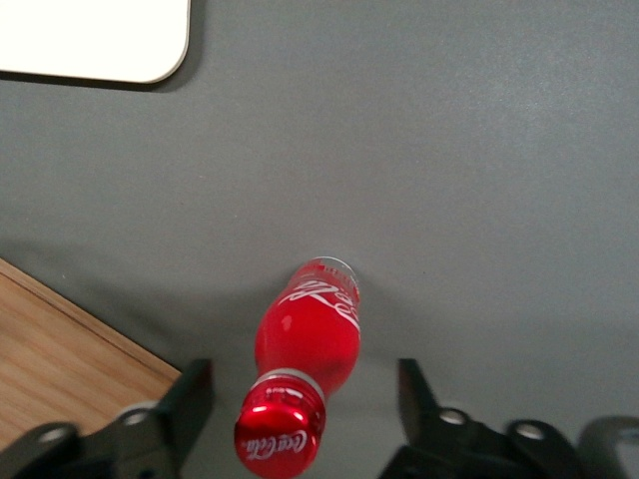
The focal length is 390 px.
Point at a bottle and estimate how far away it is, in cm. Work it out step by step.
Position in the image: (307, 339)
Endpoints: (256, 358), (345, 379)
Span in the image = √((345 - 256)² + (379 - 358)²) = 91 px
Physical span ≈ 4.3 cm
Distance = focal length × physical span / span in the image = 390 × 4.3 / 91 = 18.4 cm
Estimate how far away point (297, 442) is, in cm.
12.9
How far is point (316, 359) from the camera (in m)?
0.170
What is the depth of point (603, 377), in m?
0.302
